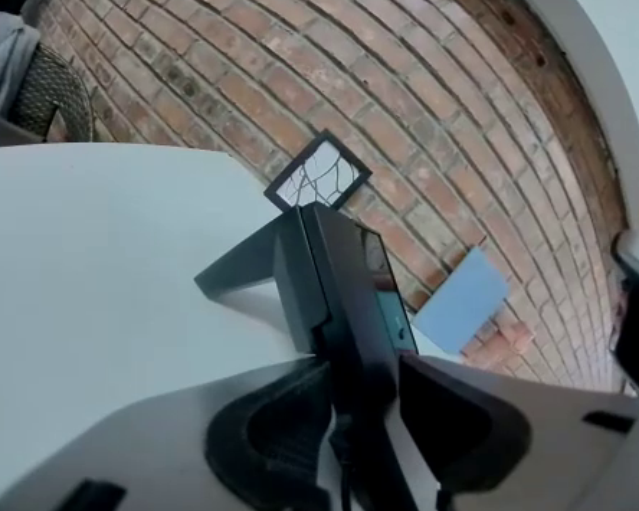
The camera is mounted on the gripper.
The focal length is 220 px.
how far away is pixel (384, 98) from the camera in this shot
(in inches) Close to 12 in.
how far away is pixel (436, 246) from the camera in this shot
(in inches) Close to 15 in.
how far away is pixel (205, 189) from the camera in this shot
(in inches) Close to 10 in.
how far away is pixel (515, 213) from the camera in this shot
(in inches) Close to 13 in.
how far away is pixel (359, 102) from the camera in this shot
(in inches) Close to 13 in.
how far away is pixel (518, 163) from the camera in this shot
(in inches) Close to 12 in.
